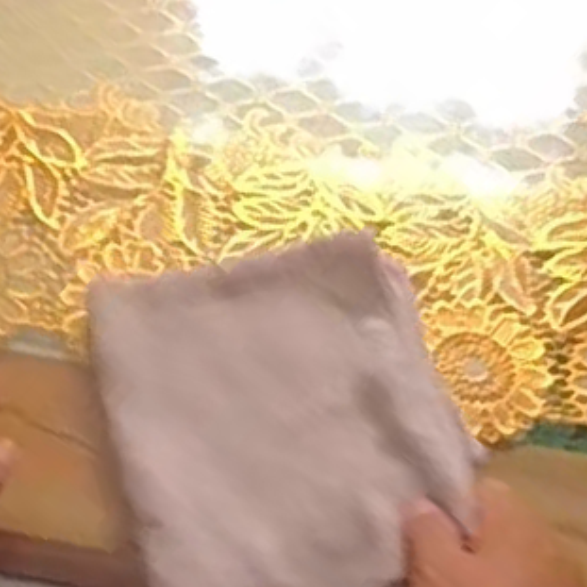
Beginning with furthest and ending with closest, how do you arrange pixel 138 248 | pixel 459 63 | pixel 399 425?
pixel 459 63
pixel 138 248
pixel 399 425

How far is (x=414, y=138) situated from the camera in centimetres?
64.9

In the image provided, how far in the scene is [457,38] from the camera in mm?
691

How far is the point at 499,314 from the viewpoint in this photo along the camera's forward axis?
59.4 cm

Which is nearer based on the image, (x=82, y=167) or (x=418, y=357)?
(x=418, y=357)

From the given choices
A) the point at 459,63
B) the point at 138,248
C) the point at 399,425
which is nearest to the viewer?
the point at 399,425

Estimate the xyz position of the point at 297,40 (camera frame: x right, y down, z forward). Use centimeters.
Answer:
(0.2, -14.9, 67.6)

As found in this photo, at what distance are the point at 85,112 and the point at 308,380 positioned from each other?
0.212m

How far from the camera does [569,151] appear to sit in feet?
2.138

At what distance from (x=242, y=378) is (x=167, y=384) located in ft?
0.124

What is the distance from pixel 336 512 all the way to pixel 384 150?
8.89 inches

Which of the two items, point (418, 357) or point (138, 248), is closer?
point (418, 357)

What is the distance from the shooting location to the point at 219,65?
0.659 metres

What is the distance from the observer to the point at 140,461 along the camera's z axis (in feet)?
1.690

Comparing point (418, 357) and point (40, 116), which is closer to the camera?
point (418, 357)

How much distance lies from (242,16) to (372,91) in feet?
0.302

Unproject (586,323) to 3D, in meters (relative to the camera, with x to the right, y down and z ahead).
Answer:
(0.153, 0.016, 0.594)

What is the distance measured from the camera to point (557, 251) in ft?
2.018

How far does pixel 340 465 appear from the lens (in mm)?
522

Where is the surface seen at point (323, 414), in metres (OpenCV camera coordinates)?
(0.015, 0.059, 0.538)

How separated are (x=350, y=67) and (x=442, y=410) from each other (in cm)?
24.5

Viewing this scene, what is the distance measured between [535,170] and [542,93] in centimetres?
5.9

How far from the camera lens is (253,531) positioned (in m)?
0.507
